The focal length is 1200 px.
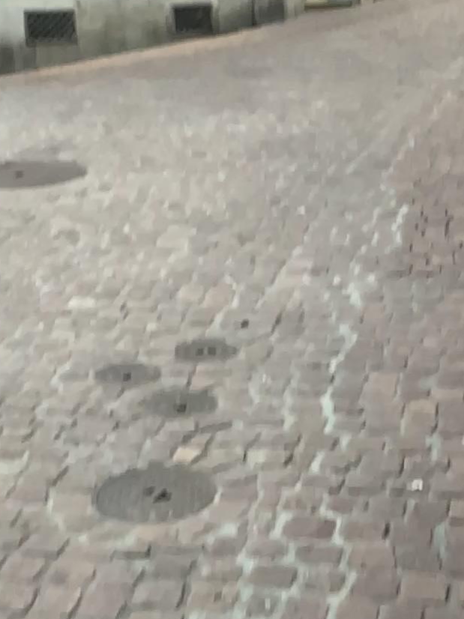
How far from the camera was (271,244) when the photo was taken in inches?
191

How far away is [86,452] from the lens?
3074mm

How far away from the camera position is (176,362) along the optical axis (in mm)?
3657

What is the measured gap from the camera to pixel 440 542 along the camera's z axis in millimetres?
2561

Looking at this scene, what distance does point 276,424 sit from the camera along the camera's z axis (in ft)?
10.5

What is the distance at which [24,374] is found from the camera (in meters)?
3.60

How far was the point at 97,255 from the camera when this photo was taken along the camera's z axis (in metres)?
4.79

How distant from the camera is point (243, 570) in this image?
2498 millimetres

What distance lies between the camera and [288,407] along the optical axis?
3.29 metres
